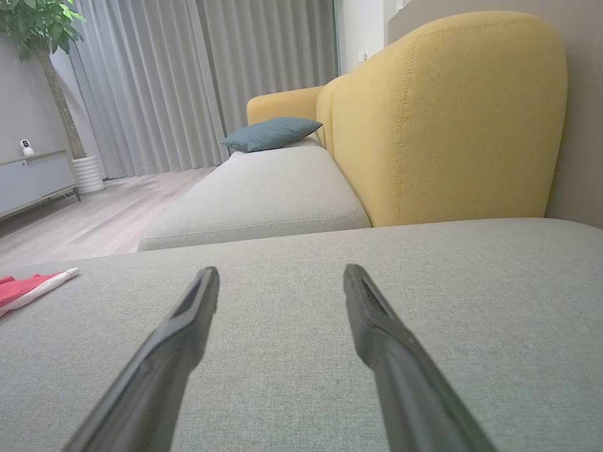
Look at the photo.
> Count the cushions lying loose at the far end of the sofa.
One cushion
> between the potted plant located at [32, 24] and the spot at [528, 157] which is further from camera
potted plant located at [32, 24]
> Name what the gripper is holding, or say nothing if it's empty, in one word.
Nothing
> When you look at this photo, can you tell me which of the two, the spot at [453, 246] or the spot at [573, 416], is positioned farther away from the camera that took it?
spot at [453, 246]
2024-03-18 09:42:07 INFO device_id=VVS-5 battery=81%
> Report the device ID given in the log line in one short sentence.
The device ID is VVS-5.
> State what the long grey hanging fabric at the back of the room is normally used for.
Covering a window
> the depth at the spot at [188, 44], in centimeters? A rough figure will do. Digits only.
338
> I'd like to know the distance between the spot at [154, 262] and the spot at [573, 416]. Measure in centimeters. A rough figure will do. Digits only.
47
